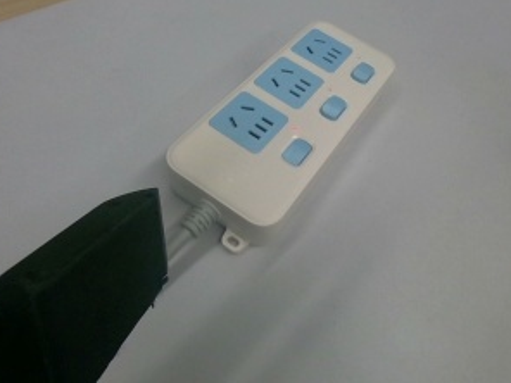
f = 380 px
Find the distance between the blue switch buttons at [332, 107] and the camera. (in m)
0.229 m
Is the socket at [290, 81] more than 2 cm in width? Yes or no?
Yes
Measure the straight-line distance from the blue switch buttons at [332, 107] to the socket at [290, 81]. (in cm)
3.2 cm
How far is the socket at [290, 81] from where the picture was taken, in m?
0.236 m
